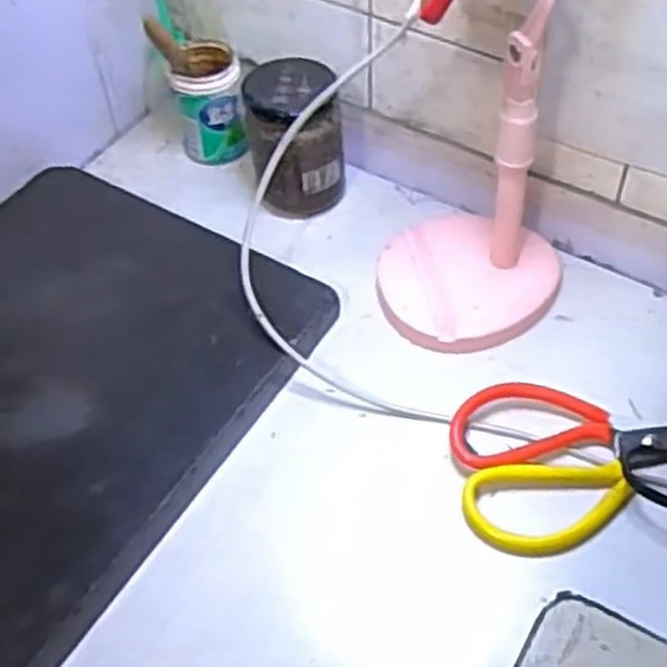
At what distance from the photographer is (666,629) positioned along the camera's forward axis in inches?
18.06

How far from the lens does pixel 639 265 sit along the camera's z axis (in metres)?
0.626

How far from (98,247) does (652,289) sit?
1.279 ft

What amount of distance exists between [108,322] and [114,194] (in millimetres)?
118

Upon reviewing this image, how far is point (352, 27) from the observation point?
2.117 feet

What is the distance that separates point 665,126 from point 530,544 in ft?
0.910

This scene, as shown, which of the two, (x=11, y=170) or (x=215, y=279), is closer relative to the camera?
(x=215, y=279)

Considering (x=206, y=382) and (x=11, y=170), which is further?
(x=11, y=170)

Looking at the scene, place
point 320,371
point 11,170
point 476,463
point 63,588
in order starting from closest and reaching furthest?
point 63,588, point 476,463, point 320,371, point 11,170

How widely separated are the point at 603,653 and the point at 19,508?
0.322 meters

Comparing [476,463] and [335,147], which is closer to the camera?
[476,463]

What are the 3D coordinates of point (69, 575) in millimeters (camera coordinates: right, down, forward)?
(-137, 127, 488)

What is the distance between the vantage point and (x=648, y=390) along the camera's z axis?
0.560 meters

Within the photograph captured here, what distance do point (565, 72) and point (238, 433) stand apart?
311 mm

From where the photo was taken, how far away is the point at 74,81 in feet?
2.260

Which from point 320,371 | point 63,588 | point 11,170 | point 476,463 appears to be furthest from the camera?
point 11,170

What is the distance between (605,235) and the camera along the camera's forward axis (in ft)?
2.067

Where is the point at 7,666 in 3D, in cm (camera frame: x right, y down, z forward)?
(-15.8, 16.4, 46.3)

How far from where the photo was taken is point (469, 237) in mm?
627

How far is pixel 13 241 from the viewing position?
0.648 meters

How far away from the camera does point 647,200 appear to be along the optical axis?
593 mm

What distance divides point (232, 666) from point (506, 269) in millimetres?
306

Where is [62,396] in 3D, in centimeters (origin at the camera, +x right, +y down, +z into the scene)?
(-16.2, 3.8, 56.0)
